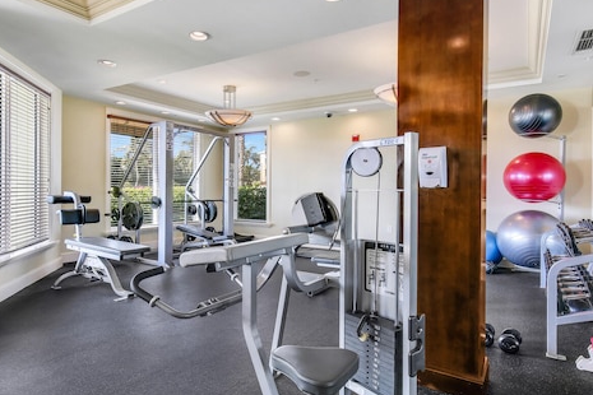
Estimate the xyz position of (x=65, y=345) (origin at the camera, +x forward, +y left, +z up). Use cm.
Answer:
(265, 170, -109)

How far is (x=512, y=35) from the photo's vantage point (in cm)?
372

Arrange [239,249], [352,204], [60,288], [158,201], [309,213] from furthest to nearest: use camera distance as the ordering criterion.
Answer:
1. [309,213]
2. [60,288]
3. [158,201]
4. [352,204]
5. [239,249]

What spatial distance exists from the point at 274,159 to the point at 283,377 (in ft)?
18.1

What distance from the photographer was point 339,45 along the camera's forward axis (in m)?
3.96

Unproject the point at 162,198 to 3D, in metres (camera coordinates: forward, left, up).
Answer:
(2.69, 0.99, 0.00)

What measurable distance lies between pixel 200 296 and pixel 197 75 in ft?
9.69

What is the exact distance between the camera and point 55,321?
311 cm

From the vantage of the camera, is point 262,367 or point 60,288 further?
point 60,288

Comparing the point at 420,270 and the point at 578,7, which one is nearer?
the point at 420,270

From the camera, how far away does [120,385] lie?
2.15 metres

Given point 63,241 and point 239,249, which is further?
point 63,241

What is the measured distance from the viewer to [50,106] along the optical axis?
4.69 metres

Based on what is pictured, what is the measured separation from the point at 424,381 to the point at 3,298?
397 centimetres

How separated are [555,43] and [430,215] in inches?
109

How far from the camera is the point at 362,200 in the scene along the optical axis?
5.83 metres

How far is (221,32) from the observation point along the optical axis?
3.20 metres

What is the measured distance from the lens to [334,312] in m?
3.51

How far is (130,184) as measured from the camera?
20.3ft

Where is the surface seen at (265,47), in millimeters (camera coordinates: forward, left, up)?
(3552, 303, 1445)

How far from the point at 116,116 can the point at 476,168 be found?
562 cm

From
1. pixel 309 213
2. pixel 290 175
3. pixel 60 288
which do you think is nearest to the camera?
pixel 60 288

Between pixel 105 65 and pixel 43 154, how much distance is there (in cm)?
155
